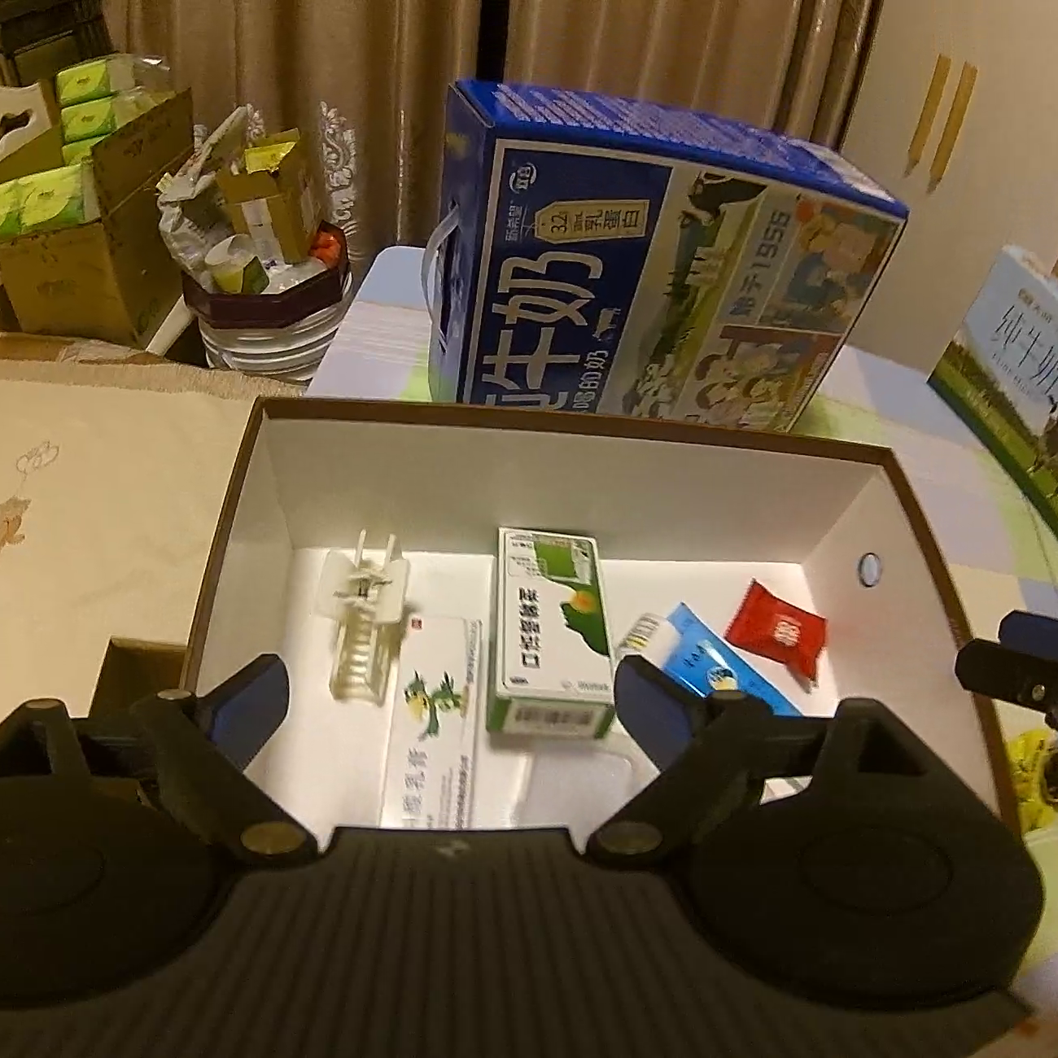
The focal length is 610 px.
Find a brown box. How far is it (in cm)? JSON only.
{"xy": [107, 281], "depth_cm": 82.8}
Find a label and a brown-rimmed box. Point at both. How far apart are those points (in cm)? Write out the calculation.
Label: pixel (437, 688), depth ≈ 27.7 cm
Brown-rimmed box: pixel (691, 512), depth ≈ 32.0 cm
Offset across the image ≈ 16.3 cm
Depth offset = 32.0 - 27.7 = 4.3 cm
Distance = √(offset across the image² + depth offset²) = √(16.3² + 4.3²) = 16.9 cm
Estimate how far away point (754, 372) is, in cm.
36.8
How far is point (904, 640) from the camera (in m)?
0.26
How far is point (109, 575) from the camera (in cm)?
63.1
